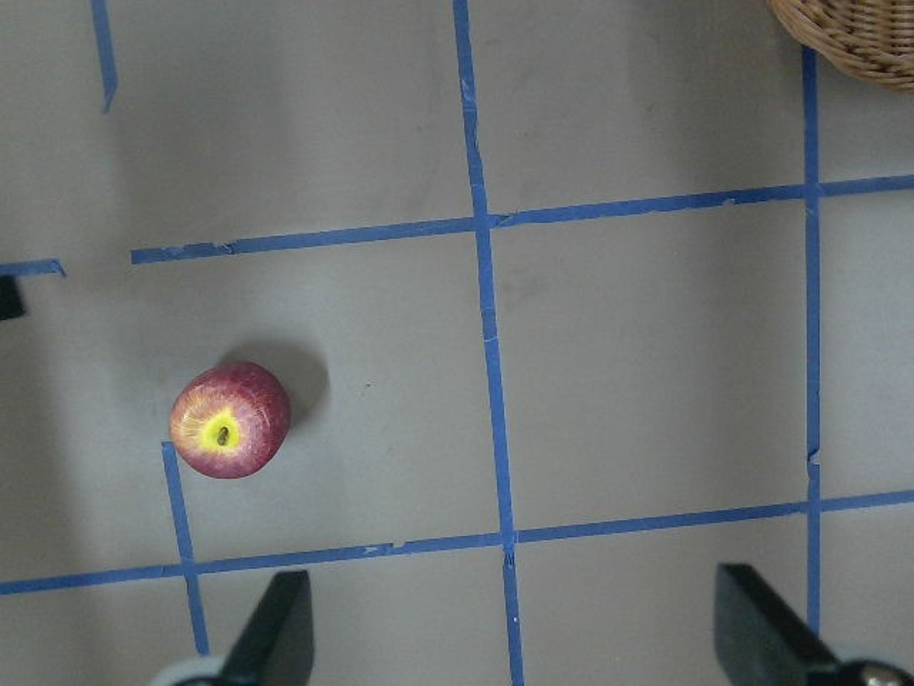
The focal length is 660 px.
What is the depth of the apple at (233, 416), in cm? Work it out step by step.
Real size ≈ 7.7 cm
Edge pixels: (187, 463), (273, 377)
Apparent size = √((273 − 187)² + (463 − 377)²) = 122 px
Depth = focal length × real size ÷ apparent size = 660 × 7.7 ÷ 122 = 41.7 cm
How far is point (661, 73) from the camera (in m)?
0.457
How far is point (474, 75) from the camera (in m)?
0.455
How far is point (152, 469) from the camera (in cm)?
49.6
